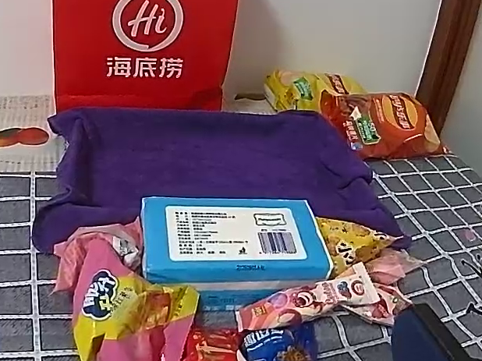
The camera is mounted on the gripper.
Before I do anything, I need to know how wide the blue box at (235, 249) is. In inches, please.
Roughly 3.9 inches.
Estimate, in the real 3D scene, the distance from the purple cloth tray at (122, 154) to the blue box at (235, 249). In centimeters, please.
About 24.3 centimeters, straight-line.
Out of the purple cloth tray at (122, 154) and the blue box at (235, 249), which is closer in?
The closer one is the blue box.
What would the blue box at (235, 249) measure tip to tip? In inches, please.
Roughly 6.1 inches at its longest.
